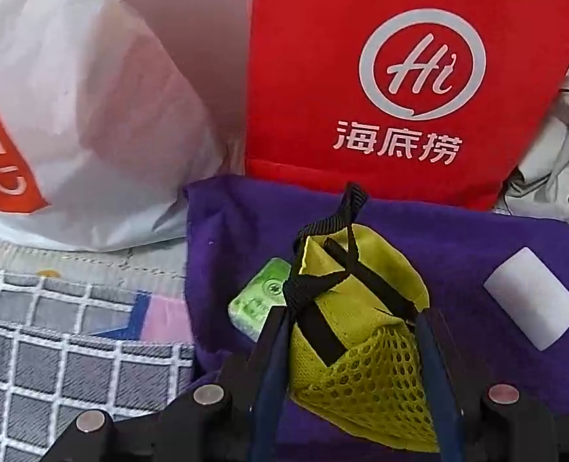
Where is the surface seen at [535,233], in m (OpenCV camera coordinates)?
(0.227, 0.004, 0.317)

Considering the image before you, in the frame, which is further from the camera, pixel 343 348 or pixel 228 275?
pixel 228 275

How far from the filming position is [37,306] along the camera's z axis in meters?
0.263

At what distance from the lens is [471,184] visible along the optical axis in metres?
0.310

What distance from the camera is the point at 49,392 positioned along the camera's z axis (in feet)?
0.752

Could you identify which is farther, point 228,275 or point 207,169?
point 207,169

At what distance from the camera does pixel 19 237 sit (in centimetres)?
28.3

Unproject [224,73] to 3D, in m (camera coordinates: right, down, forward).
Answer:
(-0.059, -0.143, 0.349)

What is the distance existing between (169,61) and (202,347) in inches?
7.01

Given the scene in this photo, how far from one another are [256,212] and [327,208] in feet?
0.182

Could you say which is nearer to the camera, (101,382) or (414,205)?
(101,382)

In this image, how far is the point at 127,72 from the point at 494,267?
32.0 centimetres

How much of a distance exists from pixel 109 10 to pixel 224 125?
19.1 centimetres

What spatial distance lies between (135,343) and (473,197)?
29.6cm

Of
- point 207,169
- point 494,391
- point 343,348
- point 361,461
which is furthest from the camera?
point 207,169

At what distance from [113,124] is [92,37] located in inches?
2.14

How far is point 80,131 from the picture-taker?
0.598ft

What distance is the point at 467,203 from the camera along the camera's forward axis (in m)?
0.328

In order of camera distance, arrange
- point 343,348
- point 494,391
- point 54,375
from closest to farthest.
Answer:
point 494,391 → point 343,348 → point 54,375

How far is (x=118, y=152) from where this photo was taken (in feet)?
0.707

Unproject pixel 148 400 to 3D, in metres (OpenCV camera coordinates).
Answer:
(-0.092, 0.109, 0.238)

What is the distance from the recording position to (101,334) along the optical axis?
0.856ft

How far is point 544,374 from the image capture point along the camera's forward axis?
25.8 cm
